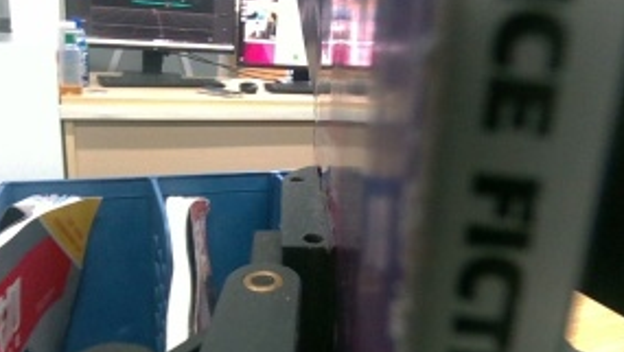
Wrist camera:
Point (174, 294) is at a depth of 18.8cm.
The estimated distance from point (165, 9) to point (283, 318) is 186.6cm.
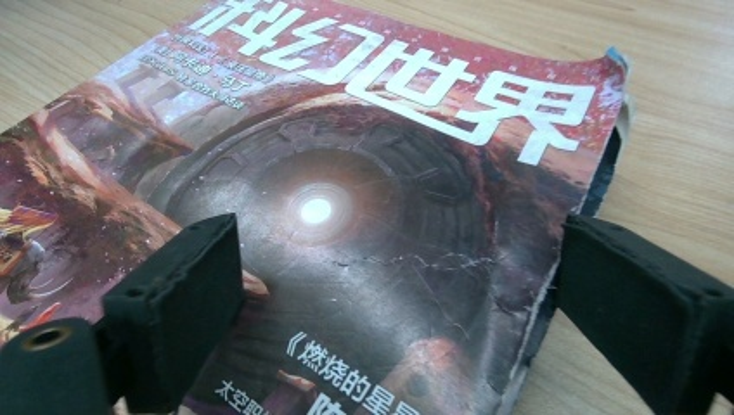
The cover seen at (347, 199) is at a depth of 11.4cm.
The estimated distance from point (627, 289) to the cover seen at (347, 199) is 7.3cm.
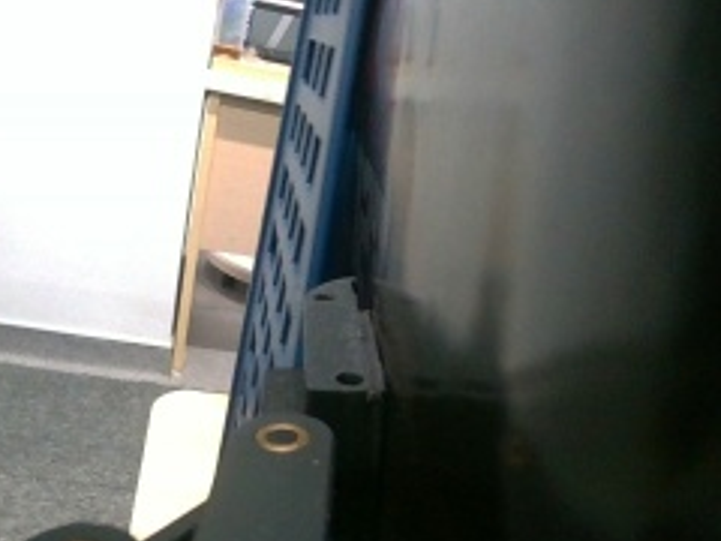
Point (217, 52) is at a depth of 135.2cm.
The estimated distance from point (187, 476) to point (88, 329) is 123.3cm.
